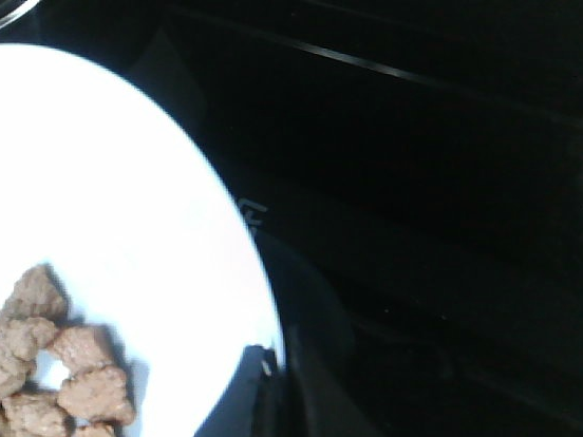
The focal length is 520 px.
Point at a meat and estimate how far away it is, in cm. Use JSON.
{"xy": [92, 396], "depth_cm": 14.6}
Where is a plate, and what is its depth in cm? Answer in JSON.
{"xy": [64, 169], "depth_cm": 14.7}
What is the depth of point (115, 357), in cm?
15.0
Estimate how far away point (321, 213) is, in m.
0.208
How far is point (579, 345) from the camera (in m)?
0.179
